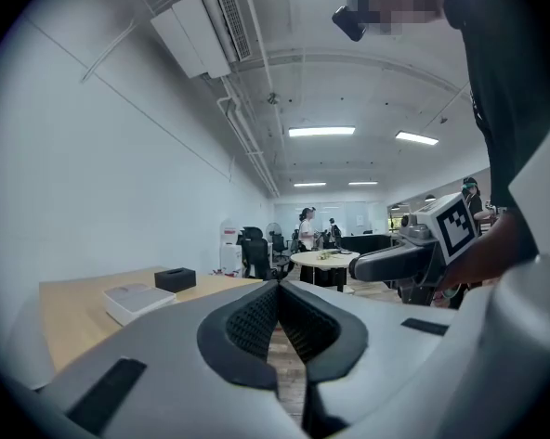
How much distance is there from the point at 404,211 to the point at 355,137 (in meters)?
3.677

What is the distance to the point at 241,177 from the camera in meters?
3.254

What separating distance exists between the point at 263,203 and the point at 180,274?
4.663 m

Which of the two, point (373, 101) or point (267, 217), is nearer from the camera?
point (373, 101)

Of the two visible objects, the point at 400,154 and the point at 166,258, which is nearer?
the point at 166,258

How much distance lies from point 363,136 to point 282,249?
466.5 centimetres

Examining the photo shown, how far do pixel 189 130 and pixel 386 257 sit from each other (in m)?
2.196

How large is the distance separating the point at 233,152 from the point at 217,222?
64.10 inches

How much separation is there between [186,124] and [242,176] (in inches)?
79.95

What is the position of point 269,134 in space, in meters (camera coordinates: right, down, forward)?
(-0.148, -2.323, 3.421)

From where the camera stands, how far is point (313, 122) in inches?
113.83

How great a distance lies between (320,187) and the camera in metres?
5.399

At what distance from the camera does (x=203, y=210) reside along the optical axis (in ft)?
6.237

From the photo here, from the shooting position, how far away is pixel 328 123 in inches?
113.30

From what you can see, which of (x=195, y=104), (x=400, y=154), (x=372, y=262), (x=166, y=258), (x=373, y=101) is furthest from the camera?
(x=400, y=154)

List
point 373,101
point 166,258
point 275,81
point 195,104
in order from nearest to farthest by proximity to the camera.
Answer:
point 166,258
point 195,104
point 275,81
point 373,101

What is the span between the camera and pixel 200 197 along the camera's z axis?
181.5 centimetres

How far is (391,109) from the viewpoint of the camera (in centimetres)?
202.6

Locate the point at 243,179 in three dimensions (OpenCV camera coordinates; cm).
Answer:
(-79.4, -101.2, 342.5)

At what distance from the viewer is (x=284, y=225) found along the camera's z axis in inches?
220.67

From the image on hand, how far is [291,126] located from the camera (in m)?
3.059

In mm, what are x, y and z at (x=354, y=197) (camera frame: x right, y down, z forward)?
(3159, -866, 5070)

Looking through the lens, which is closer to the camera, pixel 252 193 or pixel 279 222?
pixel 252 193
